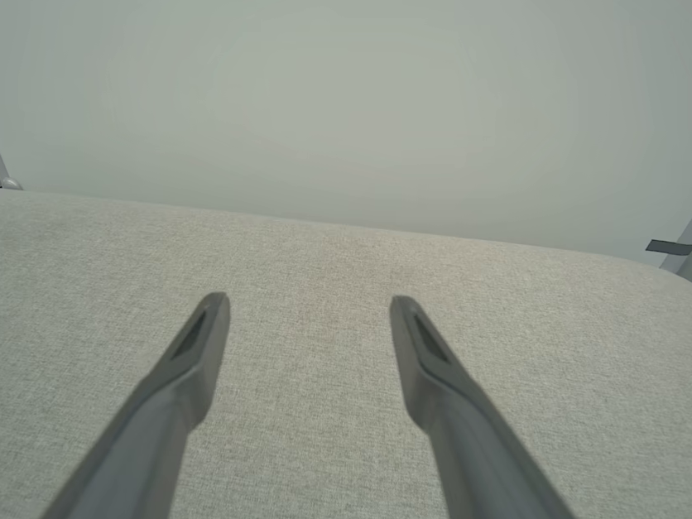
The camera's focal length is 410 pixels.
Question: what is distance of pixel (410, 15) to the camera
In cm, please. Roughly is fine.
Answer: 52

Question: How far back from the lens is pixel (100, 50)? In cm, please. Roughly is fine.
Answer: 58

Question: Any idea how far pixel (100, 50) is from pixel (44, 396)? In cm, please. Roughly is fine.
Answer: 56

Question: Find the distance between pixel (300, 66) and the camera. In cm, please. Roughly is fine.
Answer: 57

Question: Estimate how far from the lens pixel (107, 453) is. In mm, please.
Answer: 59

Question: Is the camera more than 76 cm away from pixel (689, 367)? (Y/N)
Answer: N.

